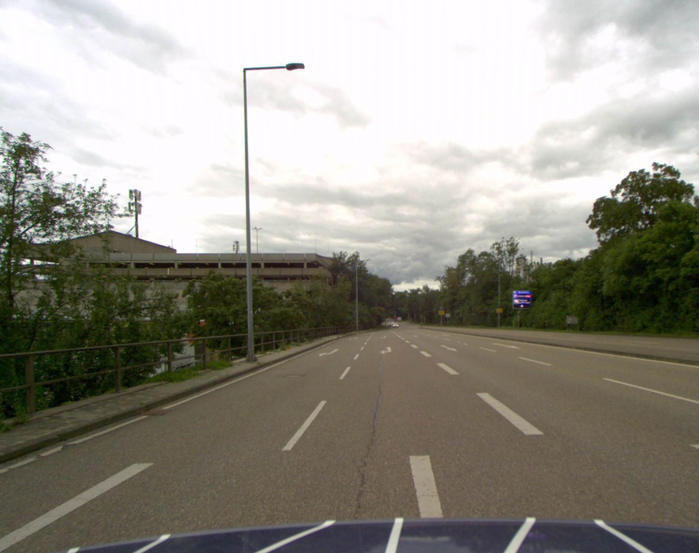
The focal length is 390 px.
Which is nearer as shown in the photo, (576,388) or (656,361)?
(576,388)

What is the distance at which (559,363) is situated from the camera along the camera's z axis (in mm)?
12553

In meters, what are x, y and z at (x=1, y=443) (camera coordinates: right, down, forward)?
(-4.71, 2.33, 5.80)

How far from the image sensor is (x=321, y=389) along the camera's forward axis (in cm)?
986

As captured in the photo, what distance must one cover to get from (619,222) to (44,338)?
33957 mm

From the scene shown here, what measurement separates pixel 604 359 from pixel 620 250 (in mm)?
17517

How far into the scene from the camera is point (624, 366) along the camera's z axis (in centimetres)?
1100

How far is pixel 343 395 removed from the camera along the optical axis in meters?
8.88

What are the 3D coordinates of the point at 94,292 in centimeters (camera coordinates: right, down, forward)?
(-562, 44, 967)

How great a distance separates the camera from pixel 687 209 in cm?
2161

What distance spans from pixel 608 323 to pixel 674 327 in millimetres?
7153

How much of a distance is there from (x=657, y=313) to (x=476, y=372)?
21093mm

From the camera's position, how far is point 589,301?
31.9 metres

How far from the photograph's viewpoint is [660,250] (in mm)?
22035

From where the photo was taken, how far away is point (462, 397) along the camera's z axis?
801 centimetres

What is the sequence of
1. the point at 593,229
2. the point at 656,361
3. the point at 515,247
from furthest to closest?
the point at 515,247 > the point at 593,229 > the point at 656,361

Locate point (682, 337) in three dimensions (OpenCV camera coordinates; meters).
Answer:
(19.94, 3.53, 20.50)

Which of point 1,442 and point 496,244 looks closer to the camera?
point 1,442

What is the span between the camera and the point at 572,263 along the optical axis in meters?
41.2

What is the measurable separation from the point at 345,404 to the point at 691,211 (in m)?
25.1

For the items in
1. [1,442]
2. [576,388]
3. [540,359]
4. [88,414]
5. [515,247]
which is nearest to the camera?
[1,442]

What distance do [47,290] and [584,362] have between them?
15.9 metres

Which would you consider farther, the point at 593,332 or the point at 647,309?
the point at 593,332
